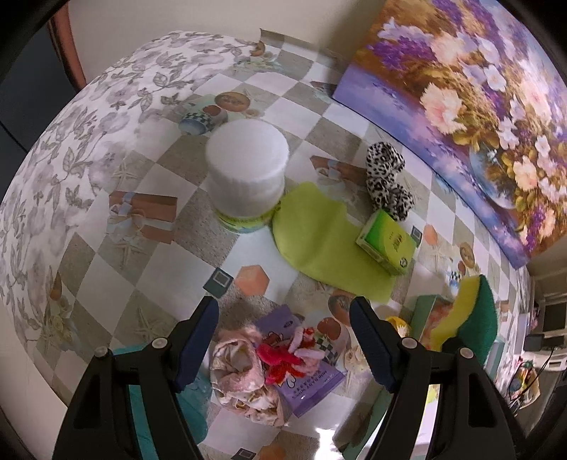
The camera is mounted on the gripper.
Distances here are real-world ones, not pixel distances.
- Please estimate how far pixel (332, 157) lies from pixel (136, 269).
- About 25.8 cm.
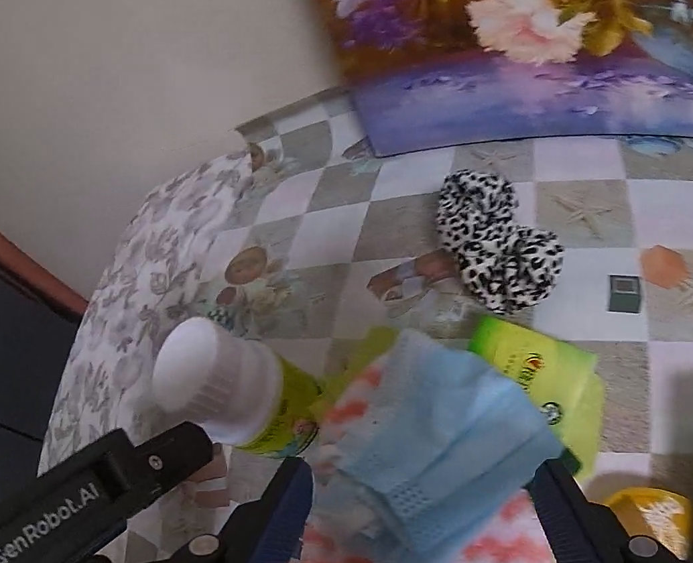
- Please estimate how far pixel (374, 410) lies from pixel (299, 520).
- About 6.4 cm.
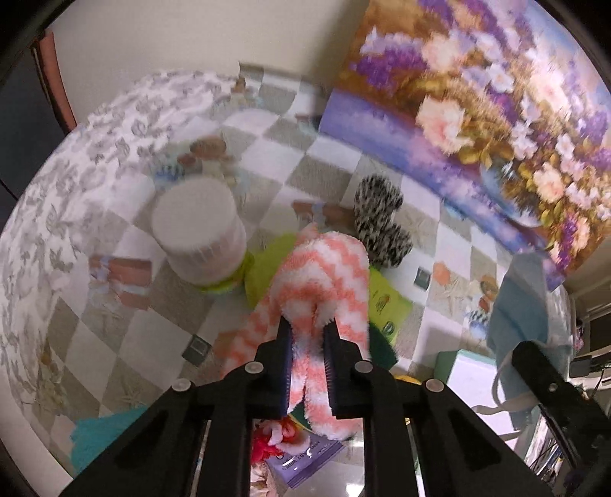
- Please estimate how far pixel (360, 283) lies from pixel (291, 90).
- About 33.9 cm.
